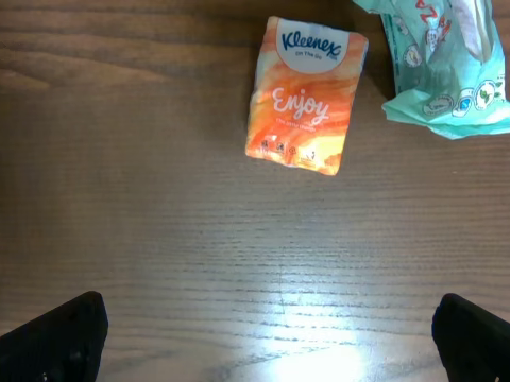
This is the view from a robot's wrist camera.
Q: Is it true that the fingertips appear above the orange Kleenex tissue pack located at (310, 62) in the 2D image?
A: no
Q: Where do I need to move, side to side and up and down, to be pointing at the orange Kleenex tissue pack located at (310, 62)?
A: right: 22 millimeters and up: 55 millimeters
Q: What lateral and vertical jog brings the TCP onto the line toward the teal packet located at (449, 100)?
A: right: 85 millimeters and up: 40 millimeters
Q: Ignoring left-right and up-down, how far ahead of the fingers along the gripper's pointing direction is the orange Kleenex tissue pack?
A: 112 millimeters
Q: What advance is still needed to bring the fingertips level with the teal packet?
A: 91 millimeters
